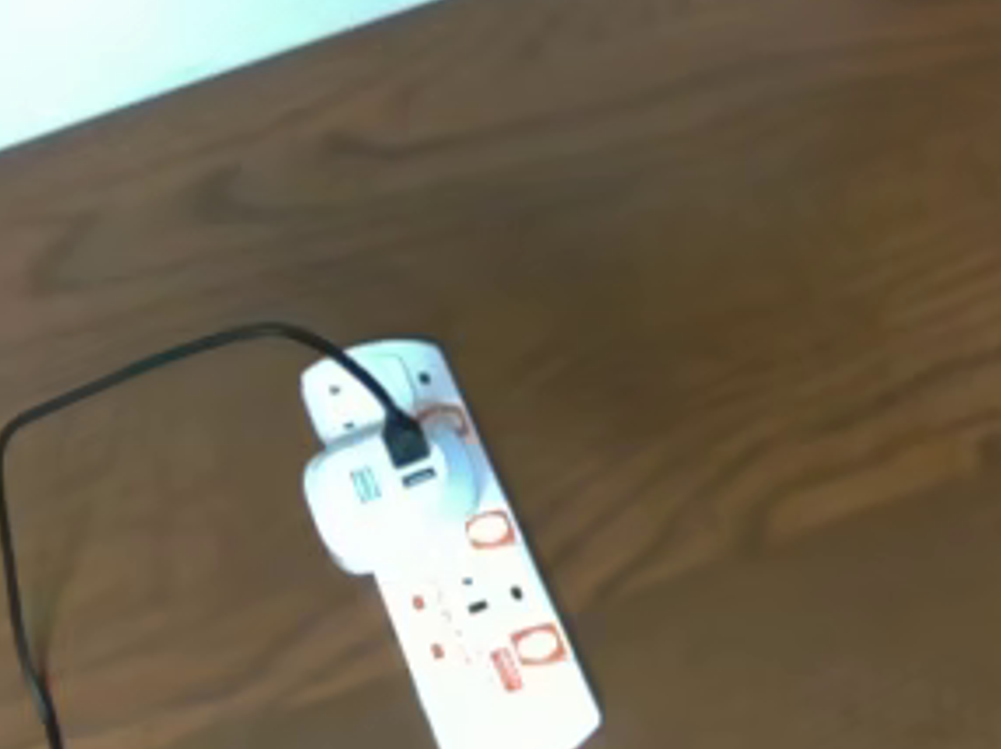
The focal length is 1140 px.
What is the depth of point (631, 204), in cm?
56.0
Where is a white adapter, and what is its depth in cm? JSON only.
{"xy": [418, 526], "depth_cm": 45.7}
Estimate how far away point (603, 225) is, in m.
0.558
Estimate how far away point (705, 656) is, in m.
0.476
